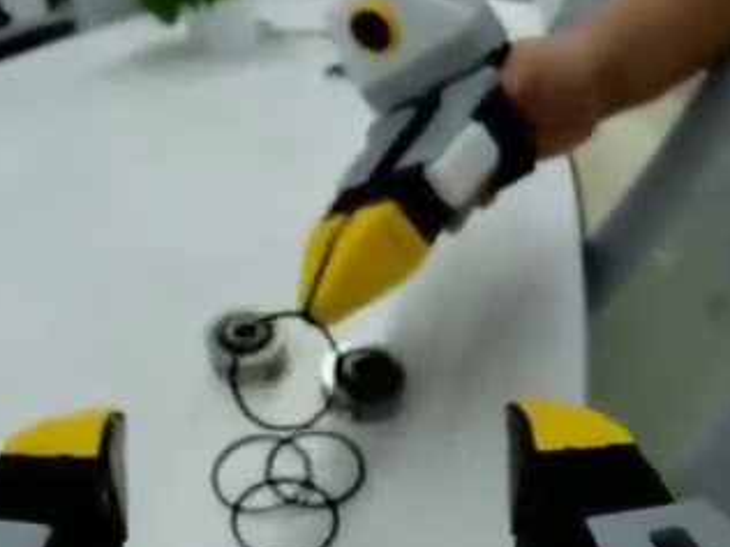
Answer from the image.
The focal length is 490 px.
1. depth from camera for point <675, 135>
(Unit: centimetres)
About 29.2 centimetres from the camera.
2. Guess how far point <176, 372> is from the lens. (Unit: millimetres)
It's roughly 248 millimetres from the lens.
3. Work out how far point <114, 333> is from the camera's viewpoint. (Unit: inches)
Its depth is about 10.4 inches.
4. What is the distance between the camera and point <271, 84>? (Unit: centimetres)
It's 65.2 centimetres away.
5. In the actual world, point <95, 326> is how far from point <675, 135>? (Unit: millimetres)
Approximately 406 millimetres.
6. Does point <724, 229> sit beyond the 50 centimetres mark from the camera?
No
